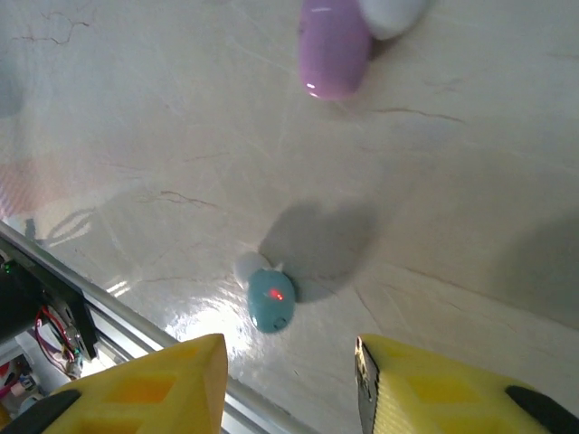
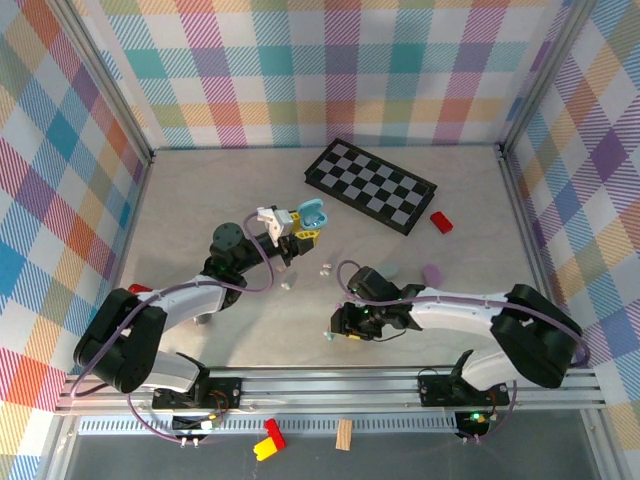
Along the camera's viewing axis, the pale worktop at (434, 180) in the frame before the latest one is 76 mm out.
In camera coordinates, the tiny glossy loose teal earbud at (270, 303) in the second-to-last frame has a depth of 109 mm.
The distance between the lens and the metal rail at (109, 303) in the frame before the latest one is 241 mm.
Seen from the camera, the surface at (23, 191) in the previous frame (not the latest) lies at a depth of 260 mm.
